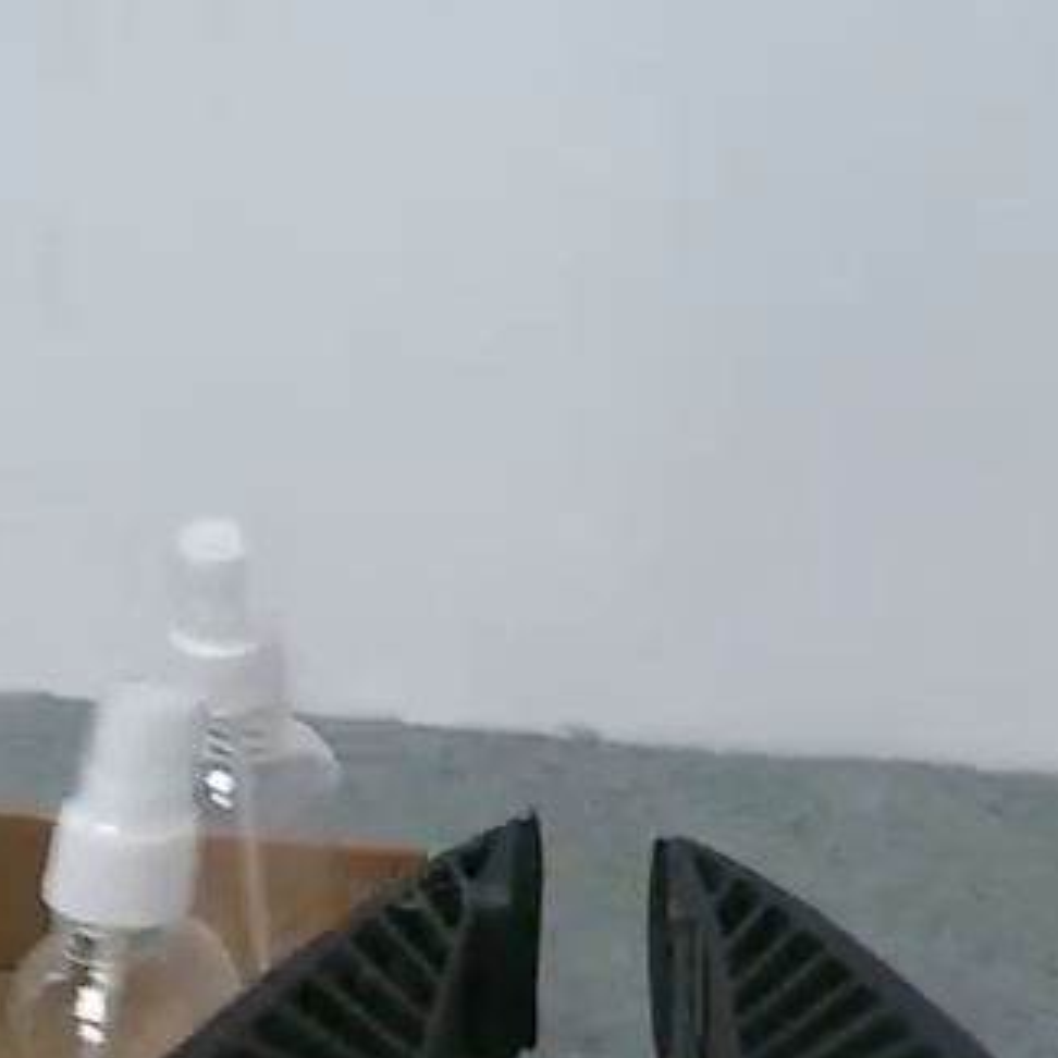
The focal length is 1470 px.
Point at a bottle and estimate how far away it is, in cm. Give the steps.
Position in the image: (128, 971)
Edge pixels: (43, 896), (220, 942)
Span in pixels = sqrt((220 - 43)^2 + (942 - 896)^2) = 183 px
Real span ≈ 3.2 cm
Distance from the camera = focal length * real span / span in pixels = 1470 * 3.2 / 183 = 25.7 cm
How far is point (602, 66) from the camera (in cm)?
44.4
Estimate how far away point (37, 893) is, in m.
0.382
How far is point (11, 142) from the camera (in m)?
0.454
